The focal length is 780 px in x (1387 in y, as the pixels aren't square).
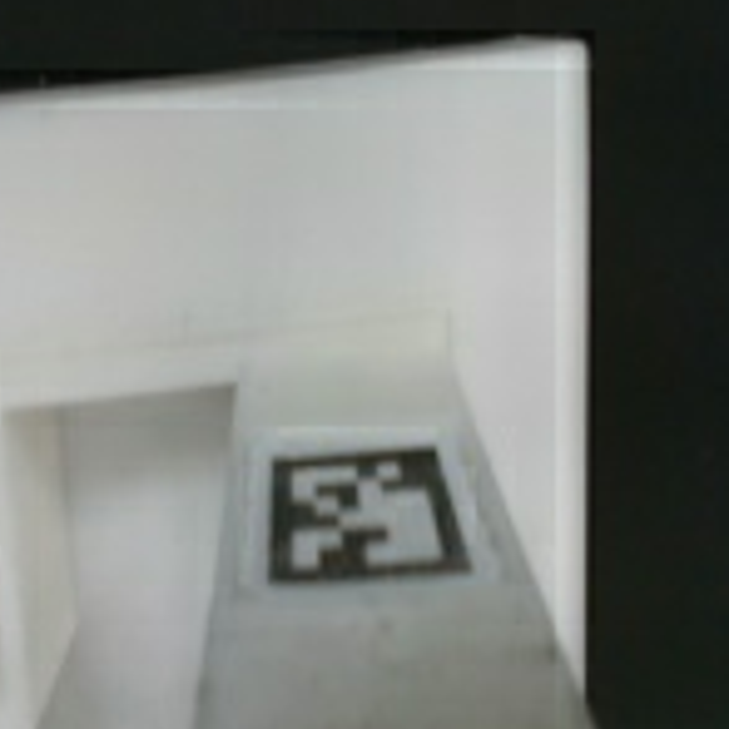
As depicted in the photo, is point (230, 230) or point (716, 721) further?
point (716, 721)

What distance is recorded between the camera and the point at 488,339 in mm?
118

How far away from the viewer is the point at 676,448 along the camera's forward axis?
0.153m

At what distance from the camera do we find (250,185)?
11.3cm

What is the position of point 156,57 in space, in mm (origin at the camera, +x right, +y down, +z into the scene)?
(-36, -30, 136)

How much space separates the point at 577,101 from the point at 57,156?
0.243ft

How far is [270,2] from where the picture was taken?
13.6 centimetres

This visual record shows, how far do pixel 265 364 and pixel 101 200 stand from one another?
27 millimetres

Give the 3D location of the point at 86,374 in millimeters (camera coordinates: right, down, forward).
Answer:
(-42, 1, 115)

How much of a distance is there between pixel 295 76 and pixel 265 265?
0.052ft

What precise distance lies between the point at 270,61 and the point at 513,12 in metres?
0.043

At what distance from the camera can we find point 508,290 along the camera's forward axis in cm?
11.7

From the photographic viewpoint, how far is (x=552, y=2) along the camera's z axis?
140mm

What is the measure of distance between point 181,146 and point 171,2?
30 millimetres

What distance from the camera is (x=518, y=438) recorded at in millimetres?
120

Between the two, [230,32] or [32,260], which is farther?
[230,32]

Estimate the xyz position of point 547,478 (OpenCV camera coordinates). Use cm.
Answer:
(2.8, 1.0, 12.1)

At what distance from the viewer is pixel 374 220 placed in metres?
0.115

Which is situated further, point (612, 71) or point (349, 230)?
point (612, 71)

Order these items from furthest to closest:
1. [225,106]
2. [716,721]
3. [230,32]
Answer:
[716,721] → [230,32] → [225,106]

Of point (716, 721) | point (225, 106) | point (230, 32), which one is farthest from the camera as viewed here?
point (716, 721)

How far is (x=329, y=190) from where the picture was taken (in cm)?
11.4
